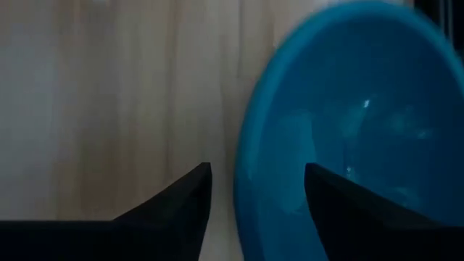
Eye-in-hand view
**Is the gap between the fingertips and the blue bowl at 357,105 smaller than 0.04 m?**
No

